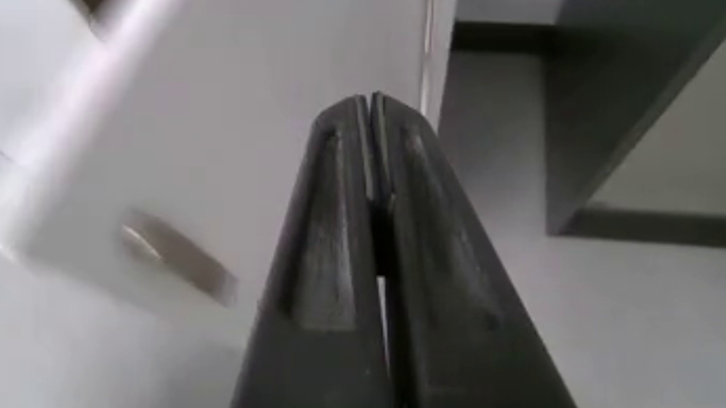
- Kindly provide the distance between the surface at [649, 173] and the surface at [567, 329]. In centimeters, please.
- 33.7 centimeters
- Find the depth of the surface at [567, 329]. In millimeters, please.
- It's roughly 1042 millimeters from the lens.
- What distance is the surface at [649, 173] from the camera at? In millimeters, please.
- I'd estimate 784 millimeters.
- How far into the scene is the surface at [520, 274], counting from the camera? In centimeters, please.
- That's 106.0 centimeters.
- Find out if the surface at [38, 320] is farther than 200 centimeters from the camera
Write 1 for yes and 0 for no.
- 0
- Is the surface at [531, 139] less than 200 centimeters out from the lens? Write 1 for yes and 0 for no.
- 1
